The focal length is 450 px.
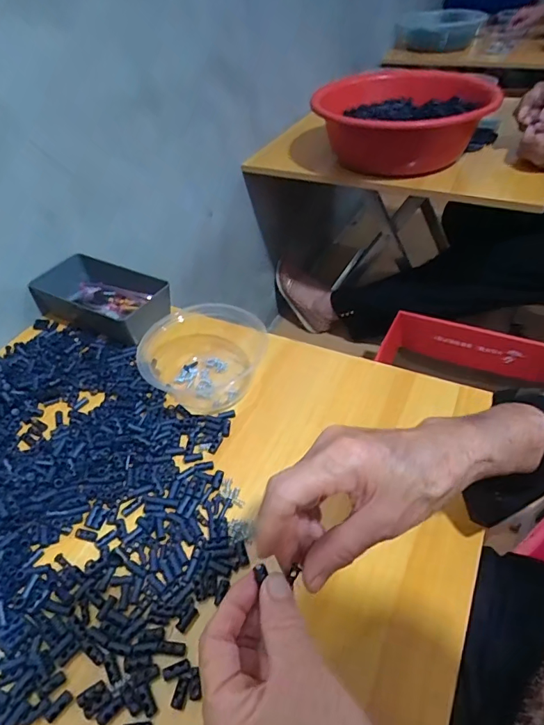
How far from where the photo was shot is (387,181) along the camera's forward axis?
84.6 centimetres

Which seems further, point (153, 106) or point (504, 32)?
point (504, 32)

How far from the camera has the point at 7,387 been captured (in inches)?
20.09

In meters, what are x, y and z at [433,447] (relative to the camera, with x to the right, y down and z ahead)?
(0.099, 0.052, 0.275)

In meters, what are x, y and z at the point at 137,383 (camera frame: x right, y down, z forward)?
(-0.154, 0.023, 0.512)

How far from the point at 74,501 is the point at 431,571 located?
0.31 meters

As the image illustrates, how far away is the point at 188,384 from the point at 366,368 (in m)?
0.20

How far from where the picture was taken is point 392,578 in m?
0.35

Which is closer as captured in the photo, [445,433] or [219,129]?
[445,433]

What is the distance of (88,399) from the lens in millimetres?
505

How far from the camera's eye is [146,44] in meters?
0.74

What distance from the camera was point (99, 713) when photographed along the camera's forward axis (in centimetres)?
29.8

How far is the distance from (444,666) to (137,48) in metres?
0.90

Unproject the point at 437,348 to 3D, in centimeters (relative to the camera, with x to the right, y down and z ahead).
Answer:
(37.9, -3.1, 102.4)

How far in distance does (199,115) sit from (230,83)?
84 millimetres

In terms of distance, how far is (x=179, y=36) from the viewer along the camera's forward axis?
0.76 m

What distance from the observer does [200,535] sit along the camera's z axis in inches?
15.01

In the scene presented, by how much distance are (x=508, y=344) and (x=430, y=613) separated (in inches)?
29.66

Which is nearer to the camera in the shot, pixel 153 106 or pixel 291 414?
pixel 291 414

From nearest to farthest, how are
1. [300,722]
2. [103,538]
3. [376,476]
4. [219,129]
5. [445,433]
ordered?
[300,722] → [376,476] → [445,433] → [103,538] → [219,129]

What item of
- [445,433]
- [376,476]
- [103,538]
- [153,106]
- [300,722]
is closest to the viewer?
[300,722]

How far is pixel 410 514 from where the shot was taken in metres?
0.26

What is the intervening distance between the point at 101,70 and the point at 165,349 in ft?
1.56
